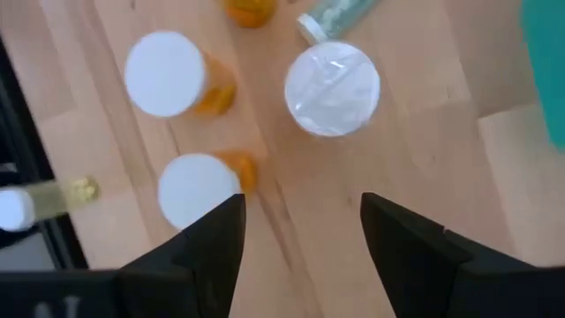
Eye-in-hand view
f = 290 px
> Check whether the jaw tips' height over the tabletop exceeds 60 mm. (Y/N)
Y
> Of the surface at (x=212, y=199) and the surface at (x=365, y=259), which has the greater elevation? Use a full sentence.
Of the surface at (x=212, y=199) and the surface at (x=365, y=259), the surface at (x=212, y=199) is higher.
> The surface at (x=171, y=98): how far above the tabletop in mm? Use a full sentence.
Relative to the tabletop, the height of the surface at (x=171, y=98) is 68 mm.
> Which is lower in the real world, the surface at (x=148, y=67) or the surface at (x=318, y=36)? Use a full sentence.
The one that's lower is the surface at (x=318, y=36).
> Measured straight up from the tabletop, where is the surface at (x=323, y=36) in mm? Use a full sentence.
Measured up from the tabletop, the surface at (x=323, y=36) is at 22 mm.
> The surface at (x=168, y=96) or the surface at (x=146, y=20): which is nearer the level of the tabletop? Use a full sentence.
The one that's lower is the surface at (x=146, y=20).
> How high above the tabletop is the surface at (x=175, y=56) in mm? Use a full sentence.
The surface at (x=175, y=56) is 66 mm above the tabletop.
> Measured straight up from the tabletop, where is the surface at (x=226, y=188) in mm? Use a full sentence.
The surface at (x=226, y=188) is 66 mm above the tabletop.
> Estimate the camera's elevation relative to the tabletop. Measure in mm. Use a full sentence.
The lens's height over the tabletop is 209 mm.
